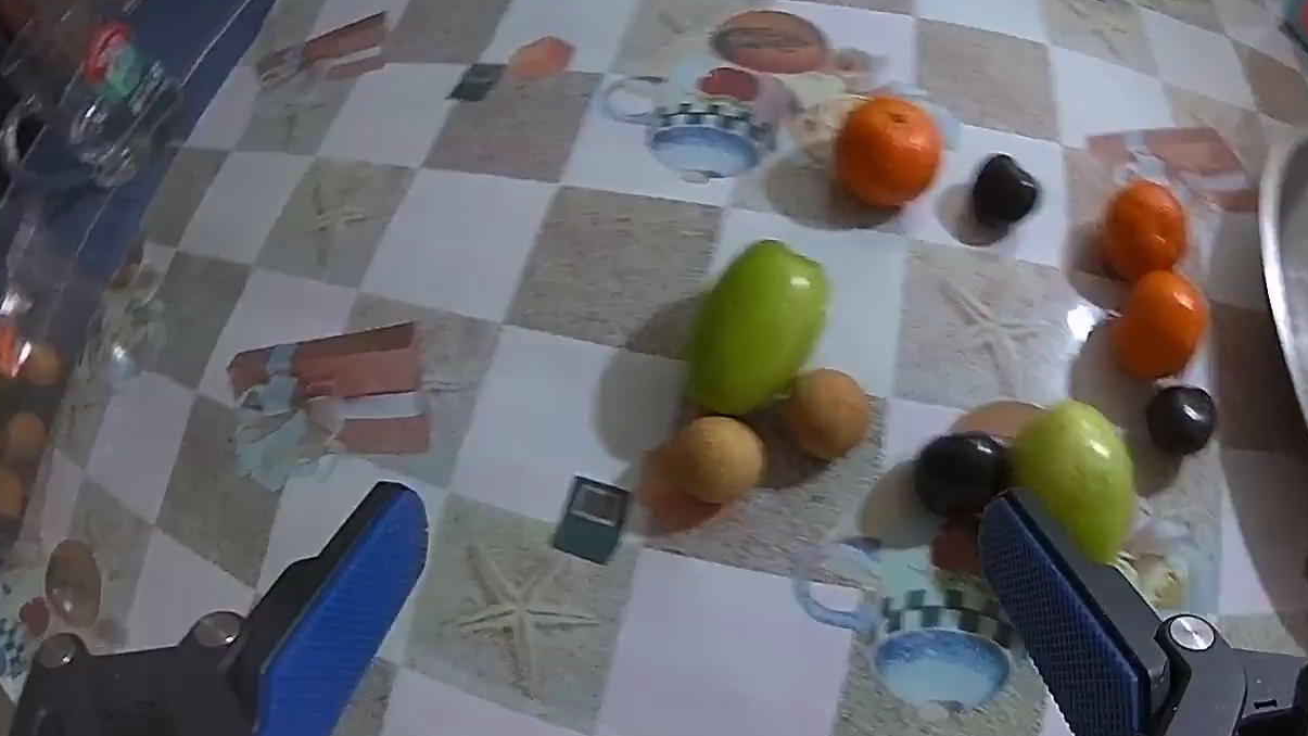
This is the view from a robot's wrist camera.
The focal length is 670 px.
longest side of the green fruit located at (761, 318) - 2 in
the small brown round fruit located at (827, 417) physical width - 1 in
